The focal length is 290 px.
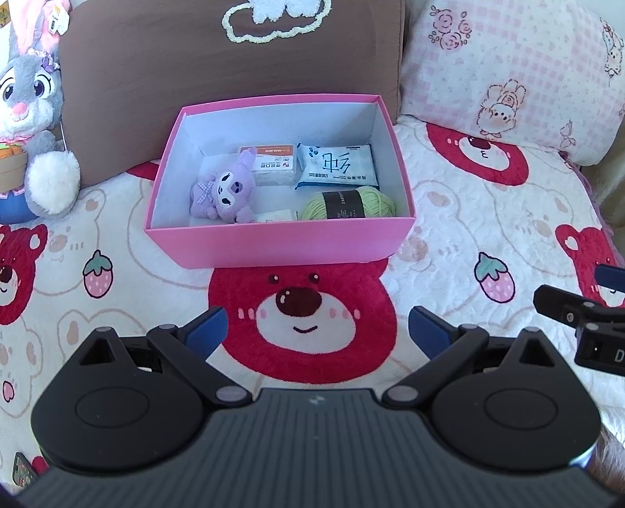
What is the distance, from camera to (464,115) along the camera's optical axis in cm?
45.3

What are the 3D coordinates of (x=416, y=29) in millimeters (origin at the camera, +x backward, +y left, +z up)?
(-362, -167, 343)

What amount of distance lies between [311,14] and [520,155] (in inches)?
18.80

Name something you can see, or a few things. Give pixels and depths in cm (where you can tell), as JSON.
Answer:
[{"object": "pink checked pillow", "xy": [515, 74], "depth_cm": 36.8}, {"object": "grey rabbit plush", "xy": [33, 113]}, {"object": "blanket", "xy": [449, 218], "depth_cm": 40.2}]

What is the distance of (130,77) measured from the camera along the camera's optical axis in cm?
33.6

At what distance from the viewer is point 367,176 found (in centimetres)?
41.3

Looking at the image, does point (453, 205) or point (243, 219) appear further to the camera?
point (453, 205)

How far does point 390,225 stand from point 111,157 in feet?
1.523

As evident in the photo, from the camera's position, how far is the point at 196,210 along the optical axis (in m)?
0.383

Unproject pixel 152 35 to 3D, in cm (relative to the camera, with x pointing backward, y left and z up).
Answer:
(-30.9, 24.8, 31.3)

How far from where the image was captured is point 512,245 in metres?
0.378

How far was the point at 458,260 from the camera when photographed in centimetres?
37.2

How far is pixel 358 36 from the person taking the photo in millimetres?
338

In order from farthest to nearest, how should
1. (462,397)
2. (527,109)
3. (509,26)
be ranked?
(527,109), (509,26), (462,397)

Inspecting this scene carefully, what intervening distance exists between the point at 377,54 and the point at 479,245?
12.64 inches

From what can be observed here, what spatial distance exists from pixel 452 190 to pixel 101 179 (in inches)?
24.19

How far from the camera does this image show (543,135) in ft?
1.493

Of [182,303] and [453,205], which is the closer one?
[182,303]
